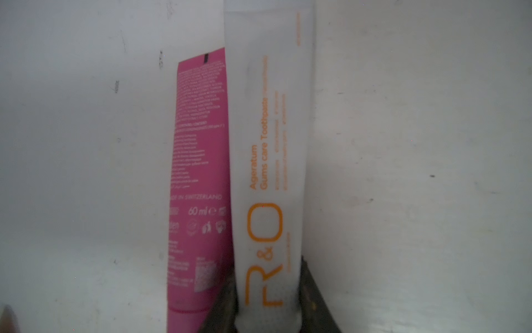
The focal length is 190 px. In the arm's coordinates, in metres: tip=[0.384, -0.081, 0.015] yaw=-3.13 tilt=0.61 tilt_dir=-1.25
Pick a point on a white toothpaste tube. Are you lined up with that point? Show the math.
White toothpaste tube: at (268, 144)
Going straight down, the gripper lands at: (265, 268)
Gap right in the image ≈ 0.005 m
Gap up in the image ≈ 0.058 m
Image right, in the arm's axes = (cos(yaw), sin(yaw)) = (cos(-3.13), sin(-3.13)) = (-1.000, -0.012)
Image up, in the arm's axes = (-sin(yaw), cos(yaw)) = (0.012, -1.000)
Move = gap right × image right + gap up × image up = 0.005 × (-1.000, -0.012) + 0.058 × (0.012, -1.000) = (-0.004, -0.058) m
Goal = tip + move = (0.384, -0.081) + (-0.004, -0.058) = (0.380, -0.139) m
Length of the move = √((-0.004)² + (-0.058)²) = 0.058 m
Lined up (within 0.02 m)? 0.058 ≥ 0.02, so no
